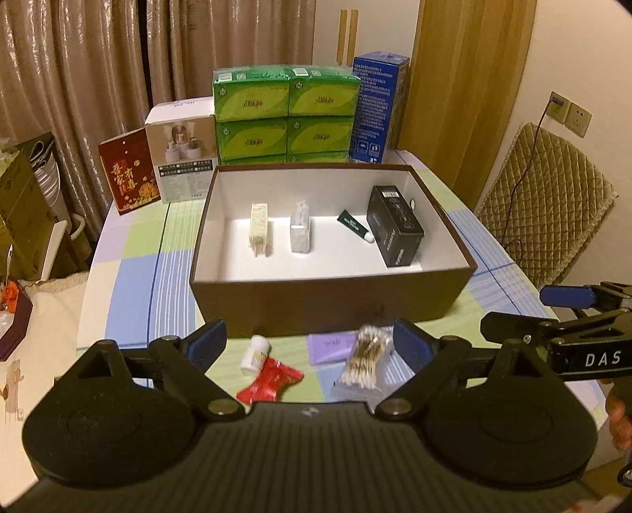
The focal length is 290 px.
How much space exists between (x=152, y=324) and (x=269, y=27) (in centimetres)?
133.6

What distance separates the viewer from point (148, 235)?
493mm

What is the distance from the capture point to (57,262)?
90.0cm

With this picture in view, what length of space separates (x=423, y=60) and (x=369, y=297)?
2.156 feet

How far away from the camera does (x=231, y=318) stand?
33.6cm

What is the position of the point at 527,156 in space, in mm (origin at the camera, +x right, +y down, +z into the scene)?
(728, -318, 747)

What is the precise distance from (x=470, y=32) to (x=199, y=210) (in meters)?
0.86

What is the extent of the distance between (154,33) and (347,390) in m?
1.46

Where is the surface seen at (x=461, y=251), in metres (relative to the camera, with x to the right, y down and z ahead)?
(0.206, 0.000, 0.361)

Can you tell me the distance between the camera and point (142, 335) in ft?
1.17

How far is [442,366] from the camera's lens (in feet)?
0.25

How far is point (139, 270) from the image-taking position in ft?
1.43

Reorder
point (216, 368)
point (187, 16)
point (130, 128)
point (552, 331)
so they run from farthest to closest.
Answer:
1. point (130, 128)
2. point (187, 16)
3. point (216, 368)
4. point (552, 331)

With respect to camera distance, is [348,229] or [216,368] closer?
[216,368]

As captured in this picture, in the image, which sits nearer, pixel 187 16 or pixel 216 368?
pixel 216 368

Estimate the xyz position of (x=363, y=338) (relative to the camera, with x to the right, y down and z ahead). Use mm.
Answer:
(64, 105, 338)

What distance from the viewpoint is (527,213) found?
0.80m

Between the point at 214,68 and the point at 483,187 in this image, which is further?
the point at 214,68

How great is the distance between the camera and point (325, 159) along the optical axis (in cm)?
59.7

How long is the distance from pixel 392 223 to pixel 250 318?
0.838 feet

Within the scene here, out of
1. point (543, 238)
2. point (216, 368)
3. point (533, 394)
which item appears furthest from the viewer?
point (543, 238)

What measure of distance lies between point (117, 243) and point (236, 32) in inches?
45.58

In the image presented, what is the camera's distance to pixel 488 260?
50.5 cm
